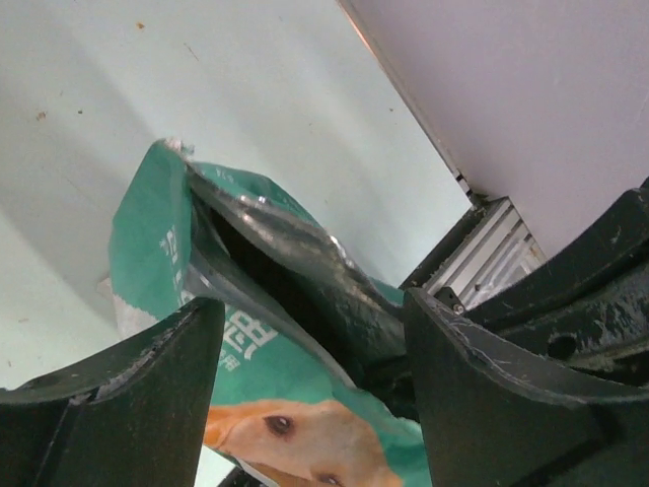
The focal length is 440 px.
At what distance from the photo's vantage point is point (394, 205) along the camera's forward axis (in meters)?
0.614

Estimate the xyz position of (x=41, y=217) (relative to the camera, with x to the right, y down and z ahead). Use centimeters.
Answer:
(-26.6, -2.4, 40.2)

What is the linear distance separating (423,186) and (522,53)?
0.214 metres

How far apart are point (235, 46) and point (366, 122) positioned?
201 millimetres

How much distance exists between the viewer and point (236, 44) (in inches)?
21.10

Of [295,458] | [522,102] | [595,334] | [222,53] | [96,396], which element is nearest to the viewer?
[96,396]

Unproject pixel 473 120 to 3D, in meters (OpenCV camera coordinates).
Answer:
(0.230, -0.191, 0.680)

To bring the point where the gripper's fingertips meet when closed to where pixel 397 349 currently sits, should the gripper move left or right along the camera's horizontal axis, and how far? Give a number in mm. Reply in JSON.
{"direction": "right", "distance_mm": 32}

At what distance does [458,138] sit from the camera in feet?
2.347

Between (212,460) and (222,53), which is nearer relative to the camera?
(212,460)

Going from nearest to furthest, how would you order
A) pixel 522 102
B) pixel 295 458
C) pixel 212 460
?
pixel 295 458 → pixel 212 460 → pixel 522 102

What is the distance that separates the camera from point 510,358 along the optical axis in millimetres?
87

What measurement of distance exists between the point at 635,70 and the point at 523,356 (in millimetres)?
569

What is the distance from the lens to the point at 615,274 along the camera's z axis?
135mm

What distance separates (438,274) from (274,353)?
0.494m

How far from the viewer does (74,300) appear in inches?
15.88

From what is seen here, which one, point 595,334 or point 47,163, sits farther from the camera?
point 47,163

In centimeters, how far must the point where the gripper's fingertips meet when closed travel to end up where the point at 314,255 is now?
1.5

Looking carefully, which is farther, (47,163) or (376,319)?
(47,163)

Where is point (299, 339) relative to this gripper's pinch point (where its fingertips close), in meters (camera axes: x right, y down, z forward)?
(-0.005, 0.017, 0.017)

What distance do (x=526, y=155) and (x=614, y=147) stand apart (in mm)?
115

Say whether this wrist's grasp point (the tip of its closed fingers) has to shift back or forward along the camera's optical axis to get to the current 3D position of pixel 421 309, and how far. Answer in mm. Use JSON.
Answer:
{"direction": "back", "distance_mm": 28}

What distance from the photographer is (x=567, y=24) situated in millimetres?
523

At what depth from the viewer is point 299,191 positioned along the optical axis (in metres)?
0.543

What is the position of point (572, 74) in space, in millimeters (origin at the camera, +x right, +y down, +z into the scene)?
(312, -212, 551)

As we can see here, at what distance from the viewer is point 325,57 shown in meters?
0.599

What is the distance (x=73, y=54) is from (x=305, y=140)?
0.271 m
